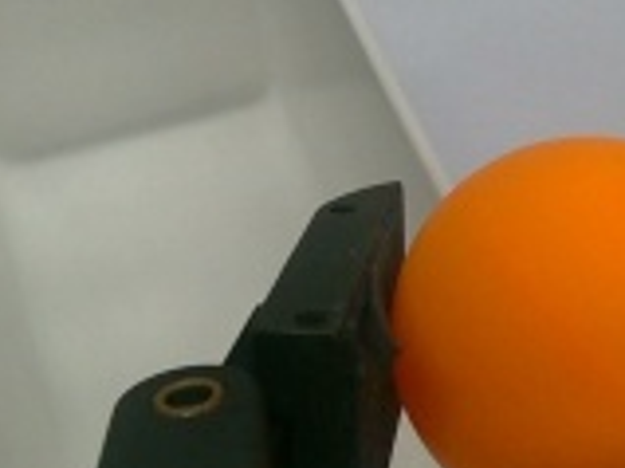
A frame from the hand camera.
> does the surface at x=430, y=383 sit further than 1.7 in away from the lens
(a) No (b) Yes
(b) Yes
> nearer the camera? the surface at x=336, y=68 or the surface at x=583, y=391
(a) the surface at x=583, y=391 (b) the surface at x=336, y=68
(a) the surface at x=583, y=391
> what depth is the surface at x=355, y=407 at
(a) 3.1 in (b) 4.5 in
(a) 3.1 in
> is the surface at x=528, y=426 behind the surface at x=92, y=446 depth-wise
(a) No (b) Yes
(a) No
